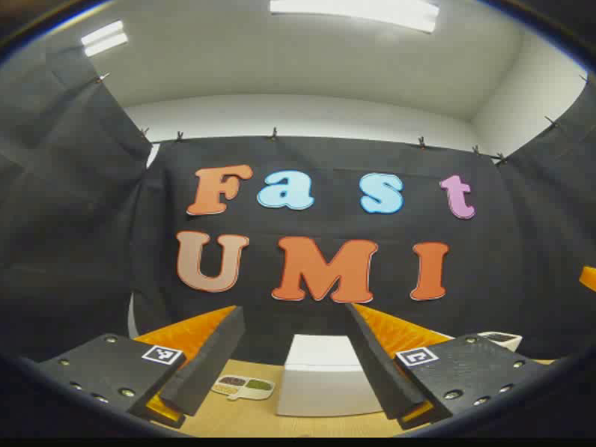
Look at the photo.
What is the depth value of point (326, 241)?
90.3 cm
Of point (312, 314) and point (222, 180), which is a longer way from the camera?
point (222, 180)
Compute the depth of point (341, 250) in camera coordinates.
87.5 cm
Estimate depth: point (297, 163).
110.1 cm
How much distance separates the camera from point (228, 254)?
93.0 cm
